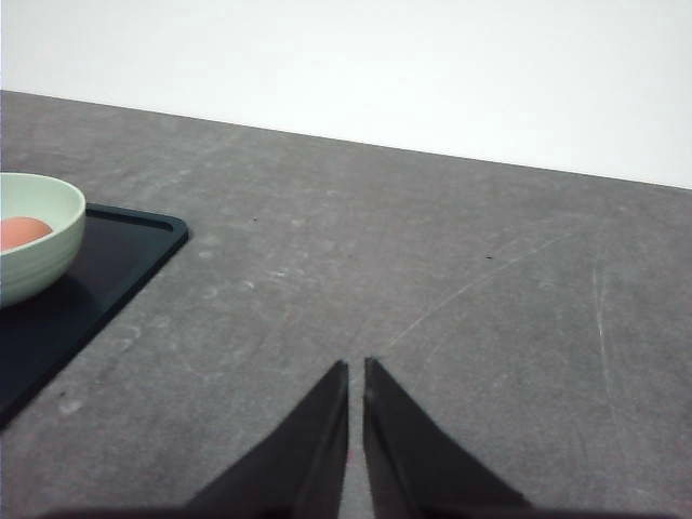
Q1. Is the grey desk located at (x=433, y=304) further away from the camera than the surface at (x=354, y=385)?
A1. yes

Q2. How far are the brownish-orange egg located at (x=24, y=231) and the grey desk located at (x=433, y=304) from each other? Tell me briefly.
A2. Roughly 29.3 centimetres.

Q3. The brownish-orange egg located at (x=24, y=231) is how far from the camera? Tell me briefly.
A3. Maybe 32.8 centimetres.

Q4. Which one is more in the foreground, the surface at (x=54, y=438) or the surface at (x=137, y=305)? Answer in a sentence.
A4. That would be the surface at (x=54, y=438).

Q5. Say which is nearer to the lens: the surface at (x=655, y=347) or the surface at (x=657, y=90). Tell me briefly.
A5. The surface at (x=655, y=347), I think.

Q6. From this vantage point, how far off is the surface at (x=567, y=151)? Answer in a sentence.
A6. The surface at (x=567, y=151) sits about 69.3 centimetres away.

